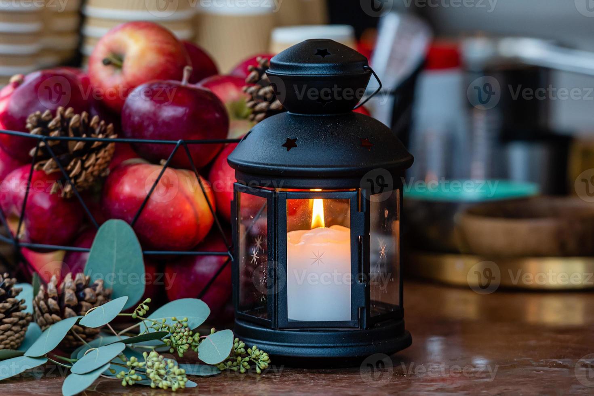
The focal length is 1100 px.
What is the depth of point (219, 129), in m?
0.807
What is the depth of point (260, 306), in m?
0.736
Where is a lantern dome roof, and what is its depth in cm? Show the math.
Position in the image: (318, 150)
Endpoints: (229, 156), (404, 147)
Size in the image = √((404 - 229)² + (156 - 147)²) = 175 px
True size ≈ 11.3 cm
Depth = focal length · true size / size in the image = 1100 · 11.3 / 175 = 71.0 cm
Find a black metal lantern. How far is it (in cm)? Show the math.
Position in the image: (318, 215)
Endpoints: (318, 40), (321, 355)
Size in the image = √((321 - 318)² + (355 - 40)²) = 315 px
True size ≈ 20.6 cm
Depth = focal length · true size / size in the image = 1100 · 20.6 / 315 = 71.9 cm
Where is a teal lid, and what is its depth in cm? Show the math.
Position in the image: (469, 190)
Endpoints: (404, 190), (539, 189)
Size in the image = √((539 - 404)² + (190 - 189)²) = 135 px
True size ≈ 13.2 cm
Depth = focal length · true size / size in the image = 1100 · 13.2 / 135 = 107.6 cm
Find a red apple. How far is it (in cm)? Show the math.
Position in the image: (163, 207)
Endpoints: (105, 182), (209, 226)
Size in the image = √((209 - 105)² + (226 - 182)²) = 113 px
True size ≈ 8.2 cm
Depth = focal length · true size / size in the image = 1100 · 8.2 / 113 = 79.8 cm
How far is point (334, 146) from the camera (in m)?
0.704
